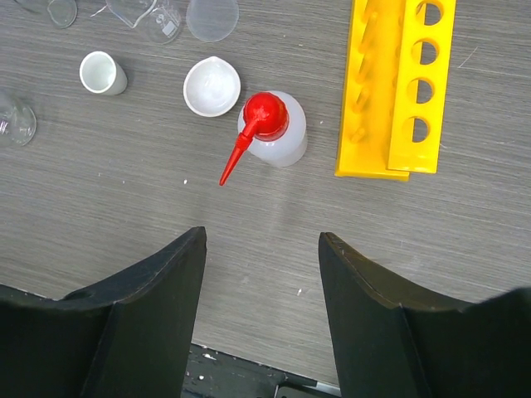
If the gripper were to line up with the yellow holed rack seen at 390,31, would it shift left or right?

Looks like right.

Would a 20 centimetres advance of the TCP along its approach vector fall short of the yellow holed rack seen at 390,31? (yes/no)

yes

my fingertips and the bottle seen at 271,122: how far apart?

I'd put it at 10.8 centimetres.

